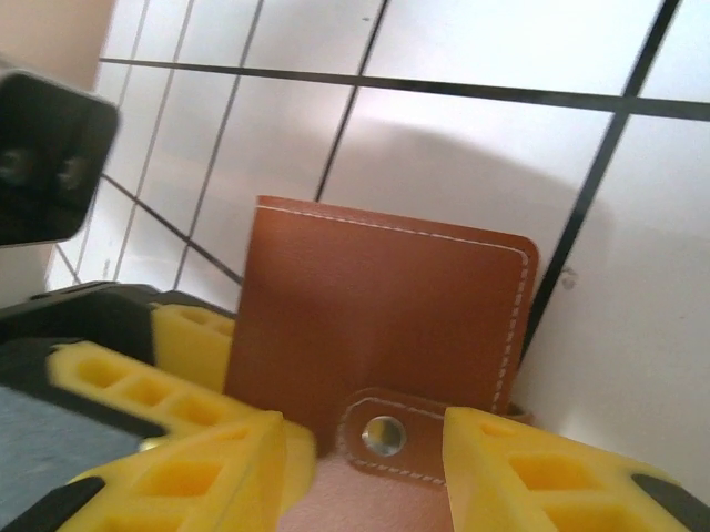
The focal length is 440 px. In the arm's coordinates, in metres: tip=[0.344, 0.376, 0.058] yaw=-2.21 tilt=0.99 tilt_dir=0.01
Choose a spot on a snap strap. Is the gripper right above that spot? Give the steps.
Snap strap: pixel (383, 435)
Going straight down, the gripper lands at: (402, 427)
Error right in the image: about -0.005 m
Error up in the image: about -0.001 m
Image right, in the arm's axes = (cos(yaw), sin(yaw)) = (cos(-2.21), sin(-2.21)) = (-0.597, -0.803)
Image up, in the arm's axes = (-sin(yaw), cos(yaw)) = (0.803, -0.597)
Move = error right * image right + error up * image up = -0.005 * (-0.597, -0.803) + (-0.001) * (0.803, -0.597) = (0.002, 0.005) m
Goal = tip + move = (0.344, 0.376) + (0.002, 0.005) = (0.346, 0.381) m
Length of the move = sqrt(0.002^2 + 0.005^2) = 0.005 m
Lined up (within 0.02 m)? 0.005 < 0.02, so yes
